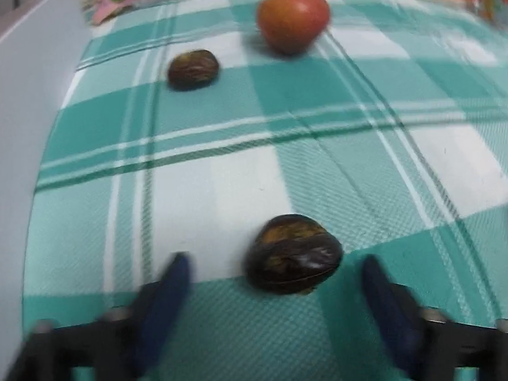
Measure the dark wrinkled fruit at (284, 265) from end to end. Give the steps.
Real size ≈ 3.7 cm
Edges: (263, 291), (319, 224)
Apparent size = √((319 − 263)² + (291 − 224)²) = 87 px
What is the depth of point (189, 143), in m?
0.175
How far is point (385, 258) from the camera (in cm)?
12.9
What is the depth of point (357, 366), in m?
0.099
